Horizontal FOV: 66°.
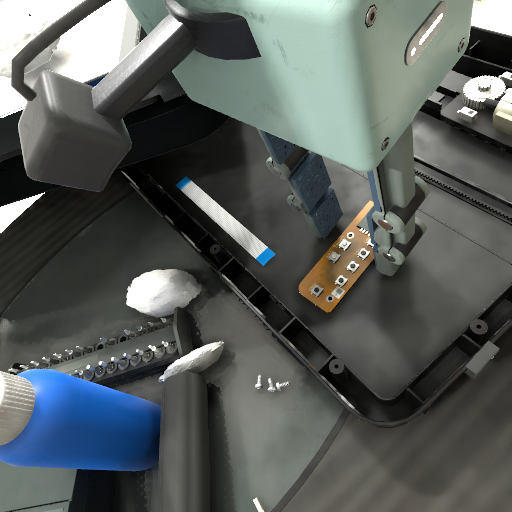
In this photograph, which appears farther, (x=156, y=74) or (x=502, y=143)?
(x=502, y=143)

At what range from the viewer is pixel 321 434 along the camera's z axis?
23.0cm

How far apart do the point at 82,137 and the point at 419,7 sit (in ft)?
0.304

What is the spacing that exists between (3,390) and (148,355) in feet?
0.399

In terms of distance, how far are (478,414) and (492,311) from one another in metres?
0.060

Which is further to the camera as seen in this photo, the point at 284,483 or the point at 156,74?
the point at 284,483

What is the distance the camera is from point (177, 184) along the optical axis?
0.364m

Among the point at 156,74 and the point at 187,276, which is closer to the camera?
the point at 156,74

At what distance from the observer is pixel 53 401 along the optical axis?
17.1 cm

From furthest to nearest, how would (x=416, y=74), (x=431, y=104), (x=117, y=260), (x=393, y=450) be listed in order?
(x=117, y=260)
(x=431, y=104)
(x=393, y=450)
(x=416, y=74)

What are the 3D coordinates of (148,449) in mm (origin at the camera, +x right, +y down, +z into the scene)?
(-64, 115, 232)

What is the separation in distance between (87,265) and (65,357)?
93mm

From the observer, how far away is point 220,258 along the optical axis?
0.948 ft

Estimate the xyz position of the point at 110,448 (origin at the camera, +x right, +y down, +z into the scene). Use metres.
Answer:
(-0.075, 0.099, 0.202)

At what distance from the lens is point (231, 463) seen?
23.7 cm

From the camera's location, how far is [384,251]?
22.1cm

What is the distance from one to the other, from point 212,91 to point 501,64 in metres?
0.276

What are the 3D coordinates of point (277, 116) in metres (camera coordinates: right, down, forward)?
(0.007, -0.046, 0.130)

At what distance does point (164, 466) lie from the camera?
21.6cm

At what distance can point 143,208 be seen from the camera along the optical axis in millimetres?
368

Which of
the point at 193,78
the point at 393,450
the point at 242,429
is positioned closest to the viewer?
the point at 193,78

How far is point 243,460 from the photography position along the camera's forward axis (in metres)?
0.236

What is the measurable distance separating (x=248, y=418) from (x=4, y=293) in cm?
27.2
